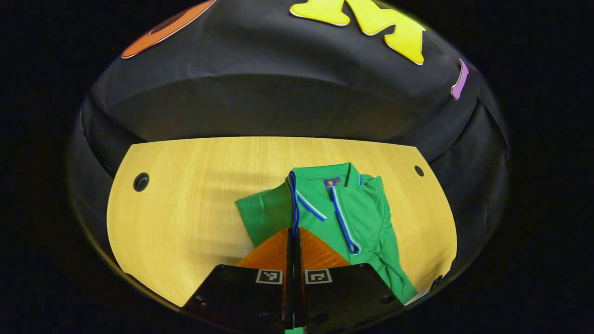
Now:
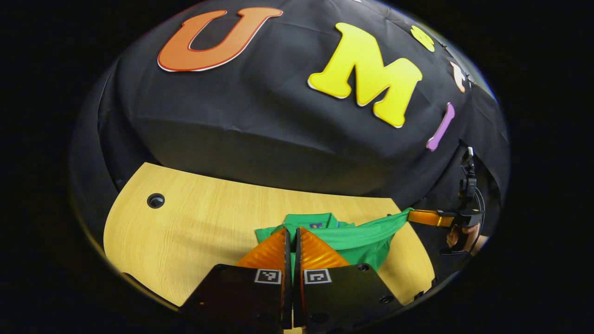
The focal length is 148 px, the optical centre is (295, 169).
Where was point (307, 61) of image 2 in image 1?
out of view
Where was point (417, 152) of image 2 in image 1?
[442, 96]
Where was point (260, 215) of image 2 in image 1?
[258, 172]
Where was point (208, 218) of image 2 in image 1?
[194, 187]
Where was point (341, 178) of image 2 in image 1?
[359, 119]
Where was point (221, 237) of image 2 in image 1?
[210, 209]
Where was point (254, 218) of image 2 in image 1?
[250, 177]
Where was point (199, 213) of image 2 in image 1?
[185, 184]
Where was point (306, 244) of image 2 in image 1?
on the gripper
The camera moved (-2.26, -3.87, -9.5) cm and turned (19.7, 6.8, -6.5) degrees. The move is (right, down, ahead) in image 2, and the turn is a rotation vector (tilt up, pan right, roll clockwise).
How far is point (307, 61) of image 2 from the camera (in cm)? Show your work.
Match in image 1: out of view, so can't triangulate
Depth ~ 23.5 cm
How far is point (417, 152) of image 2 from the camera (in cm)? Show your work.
Match in image 1: (442, 96)
Lens distortion: too large to triangulate
Depth ~ 47.5 cm
